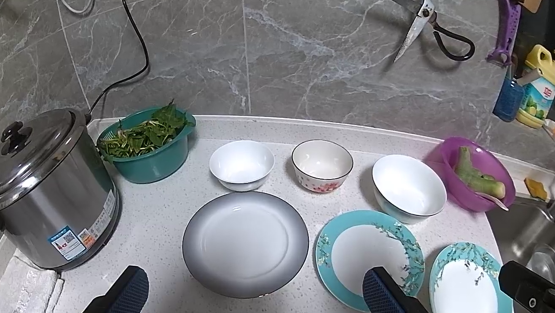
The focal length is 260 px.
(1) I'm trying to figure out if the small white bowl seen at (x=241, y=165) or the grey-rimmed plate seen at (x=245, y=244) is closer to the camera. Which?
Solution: The grey-rimmed plate is nearer.
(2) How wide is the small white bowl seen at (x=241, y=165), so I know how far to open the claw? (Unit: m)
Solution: I'd say 0.113m.
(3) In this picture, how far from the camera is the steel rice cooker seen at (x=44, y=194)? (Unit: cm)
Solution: The depth is 25.2cm.
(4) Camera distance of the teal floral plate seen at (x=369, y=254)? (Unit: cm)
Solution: I'd say 35.8cm.
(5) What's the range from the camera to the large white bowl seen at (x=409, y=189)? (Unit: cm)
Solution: 44.5cm from the camera.
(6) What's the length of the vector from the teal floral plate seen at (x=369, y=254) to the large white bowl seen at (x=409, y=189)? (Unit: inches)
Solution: approx 7.3in
